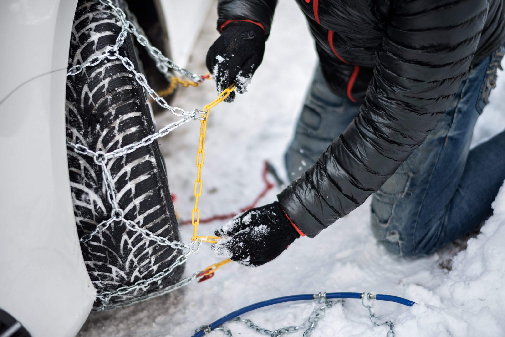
What is the true length of the red glove cuff at <244, 20>, not its size in pixels in cm?
8.4 centimeters
Estimate depth: the red glove cuff at <244, 20>. Use cm.
99.4 centimeters
will need to grip the black glove at <256, 235>, how wide is it
Use cm.
10.0 centimeters
I'd like to know the distance between the silver chain at <152, 280> and the black glove at <256, 235>. Use cm.
20.7 centimeters
Please report the distance between the lens and the silver chain at <152, 280>. Use cm.
88.6 centimeters
camera to the yellow tensioner chain at <201, 158> distance pls
Use cm.
94.8 centimeters
